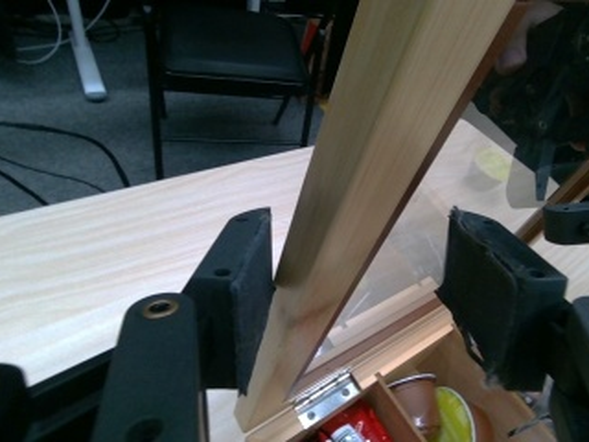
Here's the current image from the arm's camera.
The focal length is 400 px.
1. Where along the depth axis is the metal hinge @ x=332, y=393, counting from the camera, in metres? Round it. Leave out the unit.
0.22
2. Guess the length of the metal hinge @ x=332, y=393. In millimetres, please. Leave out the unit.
36
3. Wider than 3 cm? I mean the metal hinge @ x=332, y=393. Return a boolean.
false
